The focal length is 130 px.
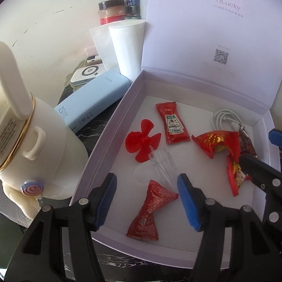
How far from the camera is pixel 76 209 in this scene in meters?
0.068

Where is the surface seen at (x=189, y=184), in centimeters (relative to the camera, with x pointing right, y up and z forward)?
(3.8, -3.4, 9.8)

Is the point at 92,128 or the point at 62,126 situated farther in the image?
the point at 92,128

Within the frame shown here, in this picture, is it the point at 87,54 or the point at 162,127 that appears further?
the point at 87,54

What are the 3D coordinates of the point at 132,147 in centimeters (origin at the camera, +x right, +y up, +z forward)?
(-1.0, -0.8, 15.3)

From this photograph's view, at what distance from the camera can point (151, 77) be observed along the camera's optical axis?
0.625 ft

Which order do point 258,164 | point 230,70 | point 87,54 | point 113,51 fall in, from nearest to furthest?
point 258,164, point 230,70, point 113,51, point 87,54

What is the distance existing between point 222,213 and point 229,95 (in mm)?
171

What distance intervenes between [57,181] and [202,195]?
0.417 ft

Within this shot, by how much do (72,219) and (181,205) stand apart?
0.128 meters

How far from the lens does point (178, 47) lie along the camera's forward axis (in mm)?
145

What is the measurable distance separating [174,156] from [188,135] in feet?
0.124

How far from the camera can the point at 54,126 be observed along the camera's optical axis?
0.324 feet

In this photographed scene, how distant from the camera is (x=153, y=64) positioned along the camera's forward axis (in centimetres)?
17.4

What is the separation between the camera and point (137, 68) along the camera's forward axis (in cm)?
19.4

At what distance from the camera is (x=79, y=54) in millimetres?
310

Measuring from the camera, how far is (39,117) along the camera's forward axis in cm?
8.1
